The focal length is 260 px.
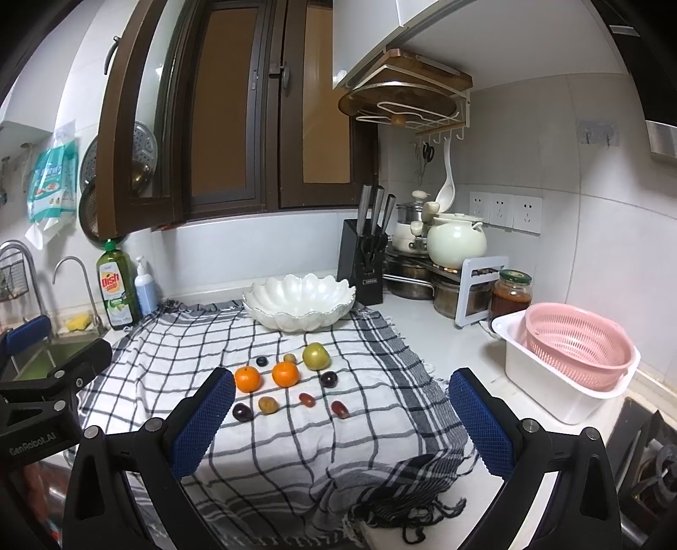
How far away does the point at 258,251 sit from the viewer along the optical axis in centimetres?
75.5

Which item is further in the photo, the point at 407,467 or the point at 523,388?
the point at 523,388

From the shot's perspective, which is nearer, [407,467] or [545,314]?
[407,467]

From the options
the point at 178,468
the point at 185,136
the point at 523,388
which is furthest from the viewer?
the point at 185,136

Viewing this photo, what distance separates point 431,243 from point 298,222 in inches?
15.72

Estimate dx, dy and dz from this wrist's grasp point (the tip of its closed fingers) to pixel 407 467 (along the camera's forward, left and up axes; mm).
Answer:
(112, -73, -164)

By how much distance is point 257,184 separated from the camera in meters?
0.818

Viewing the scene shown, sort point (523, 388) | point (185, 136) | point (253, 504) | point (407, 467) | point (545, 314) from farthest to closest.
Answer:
point (185, 136) → point (545, 314) → point (523, 388) → point (253, 504) → point (407, 467)

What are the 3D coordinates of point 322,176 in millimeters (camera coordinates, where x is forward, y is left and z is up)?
(826, 69, 391)

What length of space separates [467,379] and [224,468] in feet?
1.042

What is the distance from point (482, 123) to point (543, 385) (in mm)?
705

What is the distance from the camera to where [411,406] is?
1.163 ft

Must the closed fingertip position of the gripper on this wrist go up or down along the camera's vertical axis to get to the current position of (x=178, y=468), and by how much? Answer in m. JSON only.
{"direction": "down", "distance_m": 0.020}

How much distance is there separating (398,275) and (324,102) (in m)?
0.655

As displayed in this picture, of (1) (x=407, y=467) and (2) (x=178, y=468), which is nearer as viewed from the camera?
(2) (x=178, y=468)

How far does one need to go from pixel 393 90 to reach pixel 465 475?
0.709 meters

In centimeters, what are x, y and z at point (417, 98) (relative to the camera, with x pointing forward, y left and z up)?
(47.8, -17.9, 45.9)

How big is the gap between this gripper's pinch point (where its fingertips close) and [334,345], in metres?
0.407

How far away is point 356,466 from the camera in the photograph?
254 mm

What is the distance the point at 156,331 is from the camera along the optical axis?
21.95 inches

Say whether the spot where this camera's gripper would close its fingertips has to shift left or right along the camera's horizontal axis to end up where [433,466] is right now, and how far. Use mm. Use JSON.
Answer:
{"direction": "right", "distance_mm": 107}

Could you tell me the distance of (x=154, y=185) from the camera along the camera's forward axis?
54.5 centimetres

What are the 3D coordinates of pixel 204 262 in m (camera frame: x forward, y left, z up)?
(0.701, 0.412, 0.086)

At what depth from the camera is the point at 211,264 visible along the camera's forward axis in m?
0.711

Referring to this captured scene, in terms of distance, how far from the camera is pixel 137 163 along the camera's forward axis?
19.40 inches

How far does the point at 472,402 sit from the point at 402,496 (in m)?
0.205

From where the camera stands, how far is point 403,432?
30.2 centimetres
